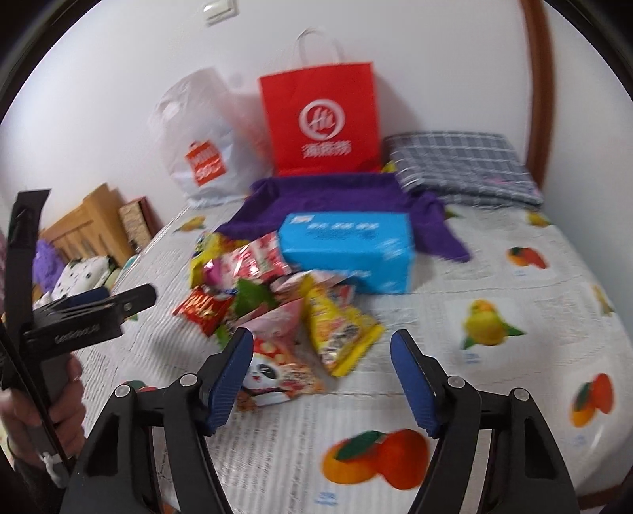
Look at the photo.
Which is closest to the camera between the spot at pixel x=238, y=410 and the spot at pixel x=428, y=110?
The spot at pixel x=238, y=410.

depth of the spot at pixel x=209, y=350
Roughly 23.1 cm.

Report the depth value at the spot at pixel x=359, y=162.
Roughly 47.2 cm.

Depth to the spot at pixel x=387, y=278, please.
Roughly 25.6 cm.

